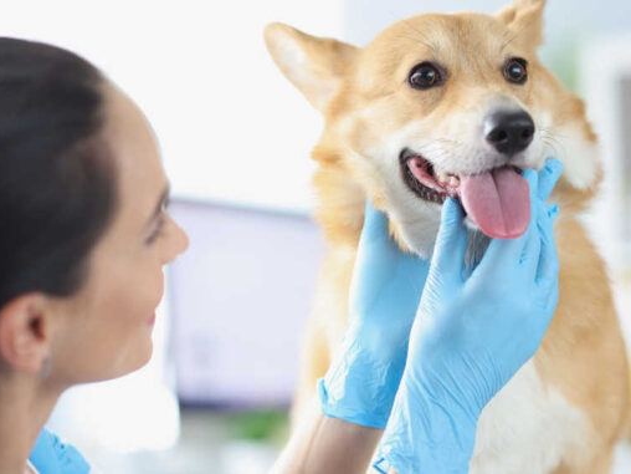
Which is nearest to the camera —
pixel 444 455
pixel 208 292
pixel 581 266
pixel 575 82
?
pixel 444 455

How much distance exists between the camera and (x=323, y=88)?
115cm

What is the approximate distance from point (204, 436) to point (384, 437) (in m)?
1.31

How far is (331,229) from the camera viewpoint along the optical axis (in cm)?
108

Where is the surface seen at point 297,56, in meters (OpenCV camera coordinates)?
(-0.03, -0.26, 1.14)

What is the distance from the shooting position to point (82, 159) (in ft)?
2.00

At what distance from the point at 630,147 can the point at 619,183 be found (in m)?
0.12

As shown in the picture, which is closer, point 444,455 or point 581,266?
point 444,455

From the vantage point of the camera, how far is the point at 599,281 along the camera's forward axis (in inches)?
39.7

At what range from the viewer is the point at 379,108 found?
108cm

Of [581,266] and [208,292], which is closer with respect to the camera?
[581,266]

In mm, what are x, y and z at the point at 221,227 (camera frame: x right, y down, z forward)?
(-237, -25, 2015)

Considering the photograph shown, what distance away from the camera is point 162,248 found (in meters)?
0.73

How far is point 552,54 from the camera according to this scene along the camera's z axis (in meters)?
2.62

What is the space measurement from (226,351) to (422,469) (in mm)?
1246

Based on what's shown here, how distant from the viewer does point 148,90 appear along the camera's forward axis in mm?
2514

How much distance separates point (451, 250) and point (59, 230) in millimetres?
415

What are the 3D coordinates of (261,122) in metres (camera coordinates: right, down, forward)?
(-0.19, -0.41, 2.86)

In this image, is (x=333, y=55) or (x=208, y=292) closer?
(x=333, y=55)

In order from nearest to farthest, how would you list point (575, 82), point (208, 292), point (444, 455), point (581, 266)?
point (444, 455) → point (581, 266) → point (208, 292) → point (575, 82)

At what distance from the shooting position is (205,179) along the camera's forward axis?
2.66 m

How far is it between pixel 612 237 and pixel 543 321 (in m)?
1.55

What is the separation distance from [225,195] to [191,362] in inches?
29.5
